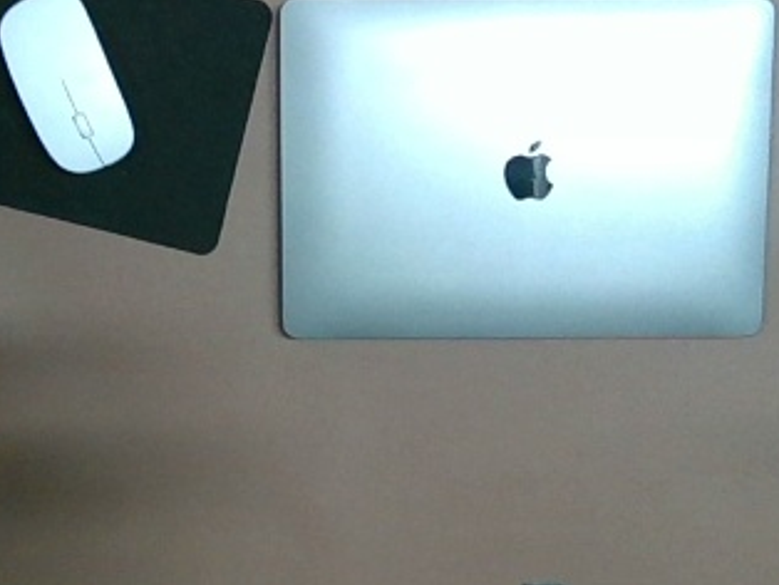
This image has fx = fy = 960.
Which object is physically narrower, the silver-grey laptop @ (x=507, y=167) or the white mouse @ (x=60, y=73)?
The white mouse.
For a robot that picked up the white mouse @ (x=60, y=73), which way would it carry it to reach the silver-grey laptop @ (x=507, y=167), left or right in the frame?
Right.
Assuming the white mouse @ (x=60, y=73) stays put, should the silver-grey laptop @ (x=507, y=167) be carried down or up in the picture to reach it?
Up.
